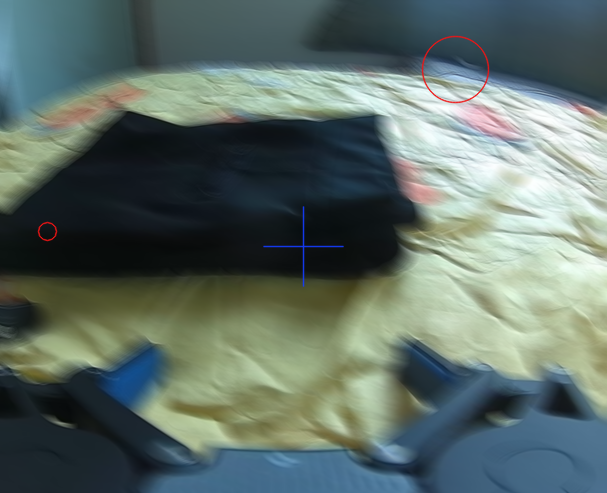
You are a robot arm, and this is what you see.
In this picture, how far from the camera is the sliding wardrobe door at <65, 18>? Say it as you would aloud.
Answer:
nine hundred seventeen millimetres
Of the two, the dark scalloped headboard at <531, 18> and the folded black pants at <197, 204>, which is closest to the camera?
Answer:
the folded black pants
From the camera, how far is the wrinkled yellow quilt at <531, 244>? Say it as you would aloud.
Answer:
one hundred ninety-two millimetres
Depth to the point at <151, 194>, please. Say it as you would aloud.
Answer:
one hundred ninety-two millimetres
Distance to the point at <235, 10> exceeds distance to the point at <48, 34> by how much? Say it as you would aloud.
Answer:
three hundred seventy-six millimetres
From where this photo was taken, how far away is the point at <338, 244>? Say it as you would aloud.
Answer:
one hundred seventy-nine millimetres
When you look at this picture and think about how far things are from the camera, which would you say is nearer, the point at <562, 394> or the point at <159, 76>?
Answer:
the point at <562, 394>
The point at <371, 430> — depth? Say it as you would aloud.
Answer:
one hundred thirteen millimetres
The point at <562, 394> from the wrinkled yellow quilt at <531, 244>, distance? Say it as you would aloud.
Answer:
one hundred forty-six millimetres
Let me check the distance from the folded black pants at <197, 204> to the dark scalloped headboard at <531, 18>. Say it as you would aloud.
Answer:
one thousand four hundred eighty-five millimetres
